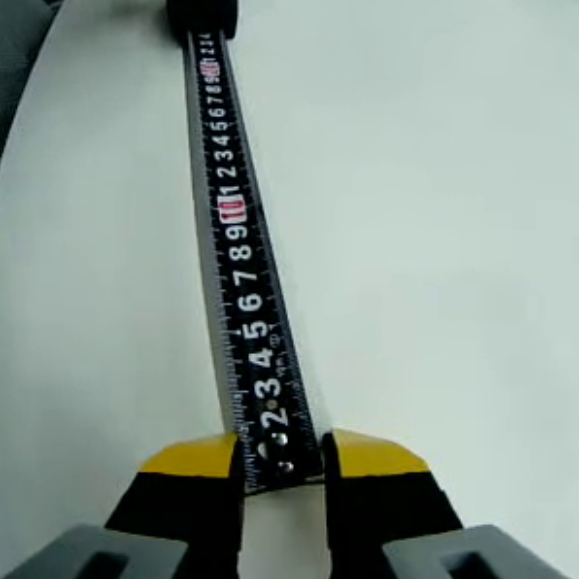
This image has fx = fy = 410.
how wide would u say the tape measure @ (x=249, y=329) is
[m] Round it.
Something like 0.03 m.
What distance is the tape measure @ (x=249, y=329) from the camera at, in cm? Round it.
Around 14 cm.
